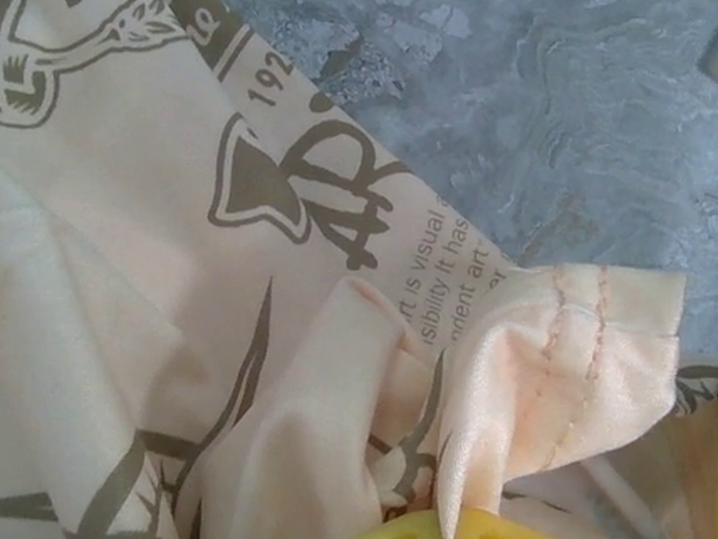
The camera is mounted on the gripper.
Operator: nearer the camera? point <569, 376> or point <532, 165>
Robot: point <569, 376>
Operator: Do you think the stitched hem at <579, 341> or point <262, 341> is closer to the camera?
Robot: stitched hem at <579, 341>
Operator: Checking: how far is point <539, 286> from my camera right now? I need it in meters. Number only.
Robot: 0.086
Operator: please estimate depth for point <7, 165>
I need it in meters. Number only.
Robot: 0.131
